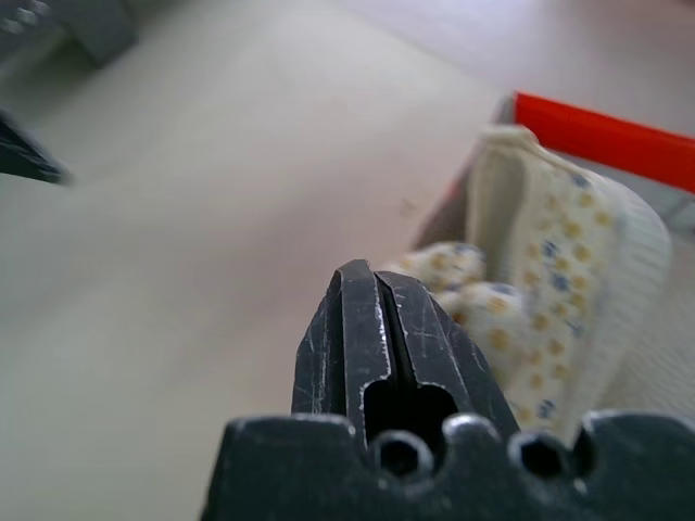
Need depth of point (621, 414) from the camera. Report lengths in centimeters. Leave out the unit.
5.6
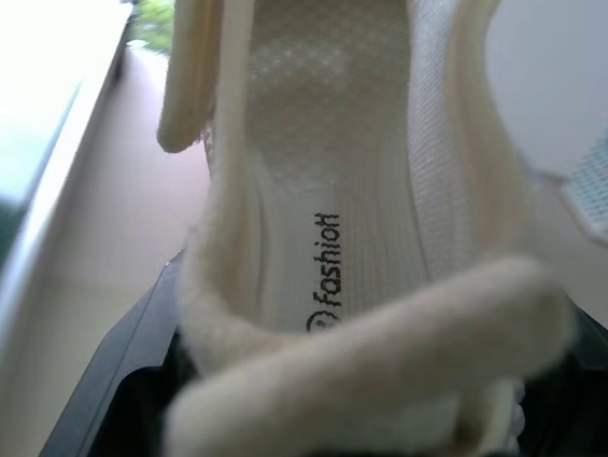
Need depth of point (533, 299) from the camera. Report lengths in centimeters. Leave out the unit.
6.5
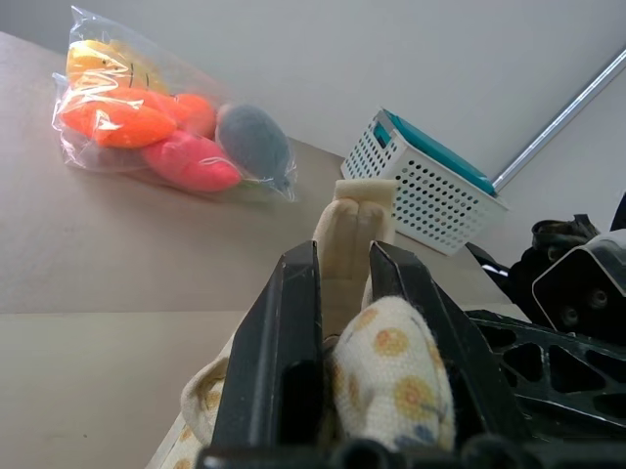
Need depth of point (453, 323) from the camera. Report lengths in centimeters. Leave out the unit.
6.7
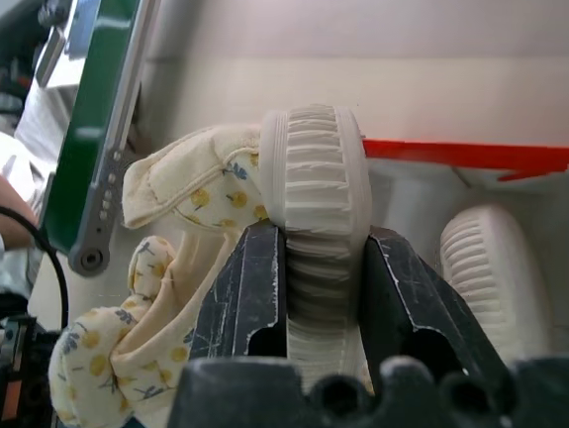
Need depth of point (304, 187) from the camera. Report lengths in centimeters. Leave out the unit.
8.3
